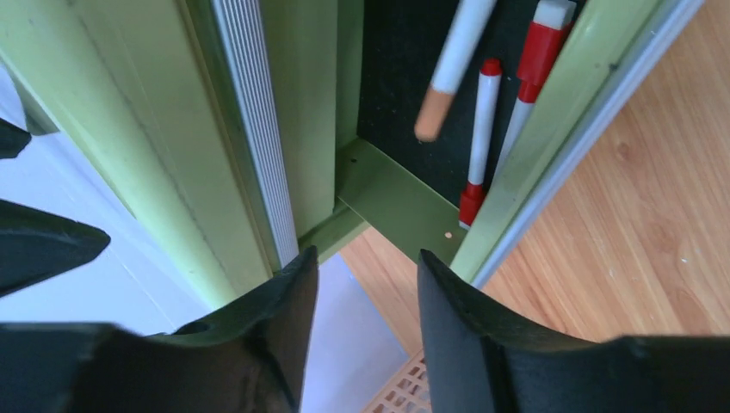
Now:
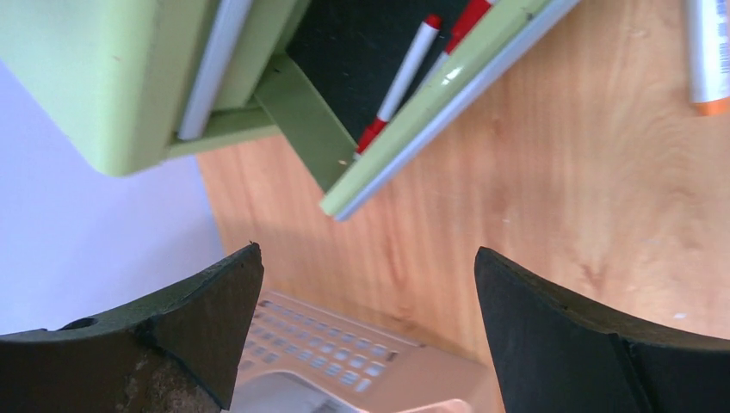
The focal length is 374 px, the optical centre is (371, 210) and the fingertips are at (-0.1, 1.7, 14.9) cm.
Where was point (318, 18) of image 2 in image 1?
[374, 96]
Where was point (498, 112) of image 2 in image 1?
[620, 135]
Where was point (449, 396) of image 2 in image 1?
out of view
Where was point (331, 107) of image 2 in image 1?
[420, 177]
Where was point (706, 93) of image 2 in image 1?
out of view
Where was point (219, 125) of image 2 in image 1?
[319, 241]
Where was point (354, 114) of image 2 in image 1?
[444, 180]
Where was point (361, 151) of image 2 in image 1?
[466, 218]
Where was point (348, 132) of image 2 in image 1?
[445, 198]
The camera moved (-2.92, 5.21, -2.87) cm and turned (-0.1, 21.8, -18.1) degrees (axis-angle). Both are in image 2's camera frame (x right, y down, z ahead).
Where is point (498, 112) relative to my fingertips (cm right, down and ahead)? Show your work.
Same point in image 1: (620, 135)
Lens distortion: small
Corrected for the turn = (620, 135) rotated by (0.1, -21.8, 18.1) degrees = (460, 194)
Parallax in y = 194 - 112 = 82 px
Pixels from centre = 194 - 210 = -16 px
Depth = (focal length × move down - pixels from centre × move ahead) / parallax = (374 × 5.21 - (-16) × (-2.87)) / 82 = (1948.54 - 45.92) / 82 = 1902.62 / 82 = 23.2 cm
Right of the camera = (x - centre x) × depth / focal length = (498 - 371) × 23.2 / 374 = 7.9 cm
Down from the camera = (y - centre y) × depth / focal length = (112 - 210) × 23.2 / 374 = -6.1 cm
Offset = (right, down, depth) - fingertips = (7.9, -6.1, 23.2) - (-0.1, 1.7, 14.9) = (8.0, -7.8, 8.3) cm
Between the fingers? no
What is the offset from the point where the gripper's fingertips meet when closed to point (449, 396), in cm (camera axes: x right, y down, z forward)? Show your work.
Same point in image 1: out of view, so can't triangulate
Depth by eye ≈ 28.4 cm
Right of the camera ≈ 6.0 cm
Down from the camera ≈ 14.3 cm
Offset = (right, down, depth) - fingertips = (6.0, 14.3, 28.4) - (-0.1, 1.7, 14.9) = (6.1, 12.6, 13.5) cm
Between the fingers? no
